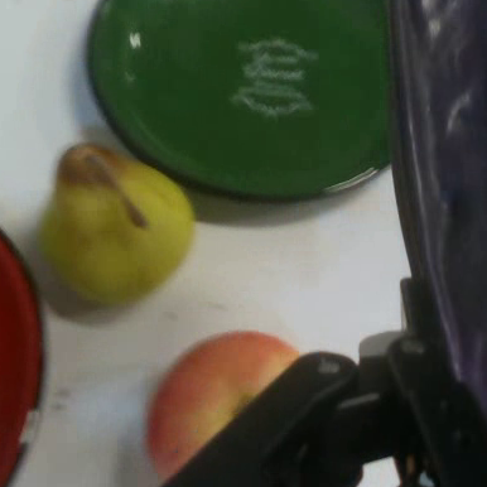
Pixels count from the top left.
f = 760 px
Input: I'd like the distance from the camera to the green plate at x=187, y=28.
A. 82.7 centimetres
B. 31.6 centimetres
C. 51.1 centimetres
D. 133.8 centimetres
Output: C
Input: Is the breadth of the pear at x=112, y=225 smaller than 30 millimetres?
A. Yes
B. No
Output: B
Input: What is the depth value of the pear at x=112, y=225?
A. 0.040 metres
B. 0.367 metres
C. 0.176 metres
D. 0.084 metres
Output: B
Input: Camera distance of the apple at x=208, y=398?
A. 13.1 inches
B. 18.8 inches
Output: A
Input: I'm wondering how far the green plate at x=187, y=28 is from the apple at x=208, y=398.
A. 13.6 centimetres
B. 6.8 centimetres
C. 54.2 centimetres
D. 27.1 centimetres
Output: D
